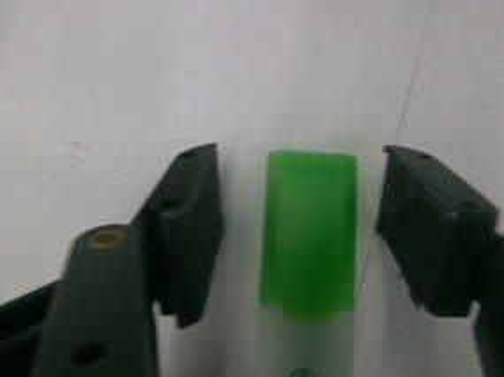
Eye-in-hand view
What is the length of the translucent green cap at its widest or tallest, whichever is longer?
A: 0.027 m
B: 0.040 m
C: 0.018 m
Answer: B: 0.040 m
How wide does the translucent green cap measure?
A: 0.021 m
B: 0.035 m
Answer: A: 0.021 m
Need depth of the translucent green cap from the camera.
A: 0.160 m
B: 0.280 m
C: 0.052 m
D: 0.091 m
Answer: D: 0.091 m
